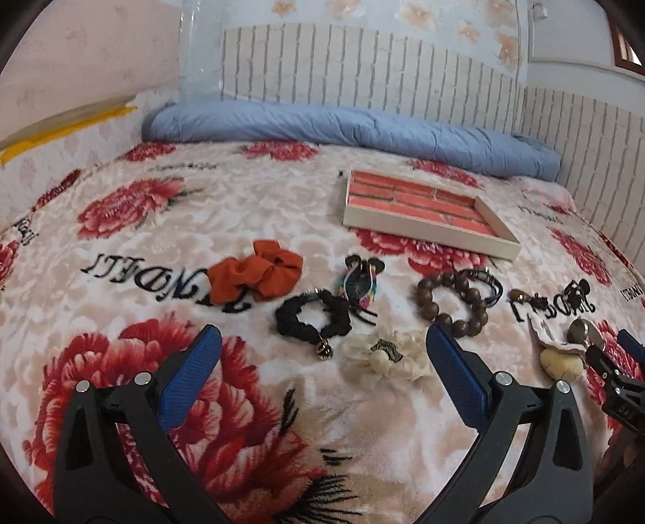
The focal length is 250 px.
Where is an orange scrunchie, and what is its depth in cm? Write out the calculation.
Position in the image: (272, 271)
Edge pixels: (207, 274), (302, 267)
Span in the image = sqrt((302 - 207)**2 + (274 - 267)**2) = 95 px
Real span ~ 9.3 cm
Distance from the camera = focal length * real span / span in the image = 250 * 9.3 / 95 = 24.5 cm
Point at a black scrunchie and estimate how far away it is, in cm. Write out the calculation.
Position in the image: (337, 306)
Edge pixels: (277, 330), (349, 306)
Span in the image = sqrt((349 - 277)**2 + (330 - 306)**2) = 76 px
Real span ~ 6.9 cm
Distance from the camera = focal length * real span / span in the image = 250 * 6.9 / 76 = 22.7 cm
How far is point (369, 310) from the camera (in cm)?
24.7
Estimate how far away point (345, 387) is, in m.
0.17
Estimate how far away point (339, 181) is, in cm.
54.4
